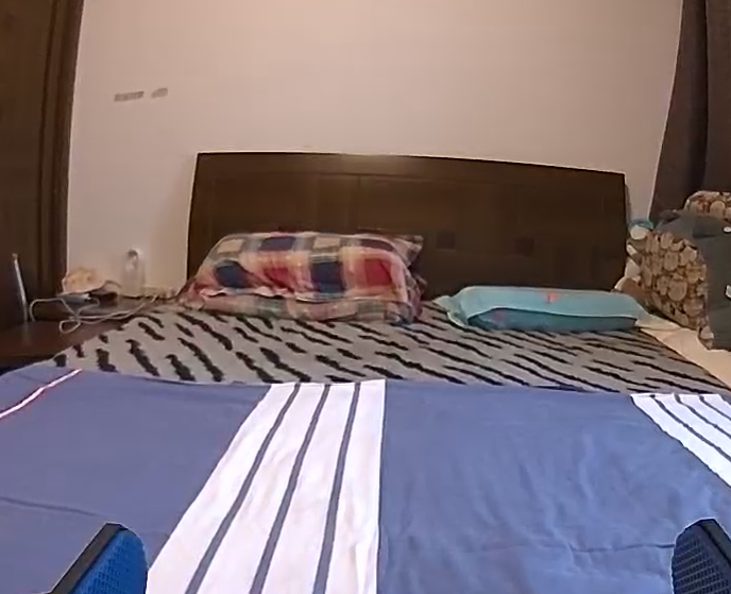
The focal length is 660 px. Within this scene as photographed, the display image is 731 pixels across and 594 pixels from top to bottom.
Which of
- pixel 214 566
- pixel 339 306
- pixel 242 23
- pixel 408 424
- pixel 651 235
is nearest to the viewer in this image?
pixel 214 566

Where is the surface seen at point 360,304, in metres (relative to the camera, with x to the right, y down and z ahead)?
(-0.013, 0.020, 1.789)

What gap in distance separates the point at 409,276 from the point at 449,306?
0.541ft

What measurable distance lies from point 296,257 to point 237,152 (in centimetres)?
60.7

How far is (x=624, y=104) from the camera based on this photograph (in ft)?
6.927

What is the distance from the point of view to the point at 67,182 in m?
2.299

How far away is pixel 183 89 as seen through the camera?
223.4cm

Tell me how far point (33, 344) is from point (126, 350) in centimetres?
49.2

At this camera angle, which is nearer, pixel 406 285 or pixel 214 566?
pixel 214 566

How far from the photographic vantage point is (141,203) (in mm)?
2288

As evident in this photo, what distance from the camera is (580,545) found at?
0.572m

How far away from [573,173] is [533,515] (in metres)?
1.700

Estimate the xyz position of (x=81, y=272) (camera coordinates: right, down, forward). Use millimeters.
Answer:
(-1067, -106, 2301)

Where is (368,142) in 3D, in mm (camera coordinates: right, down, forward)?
(6, -528, 2204)

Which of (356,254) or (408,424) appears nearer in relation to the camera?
(408,424)

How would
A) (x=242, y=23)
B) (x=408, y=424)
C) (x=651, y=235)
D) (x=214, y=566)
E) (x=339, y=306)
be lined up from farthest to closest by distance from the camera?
(x=242, y=23), (x=651, y=235), (x=339, y=306), (x=408, y=424), (x=214, y=566)

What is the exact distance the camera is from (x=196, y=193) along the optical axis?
2.201 metres

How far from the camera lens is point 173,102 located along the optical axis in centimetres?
224.1

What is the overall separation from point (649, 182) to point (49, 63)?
2214 millimetres

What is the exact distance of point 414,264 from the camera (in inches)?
84.19

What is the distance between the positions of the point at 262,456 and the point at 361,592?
335 mm

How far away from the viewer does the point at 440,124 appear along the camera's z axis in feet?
7.148

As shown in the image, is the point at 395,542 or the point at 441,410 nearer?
the point at 395,542
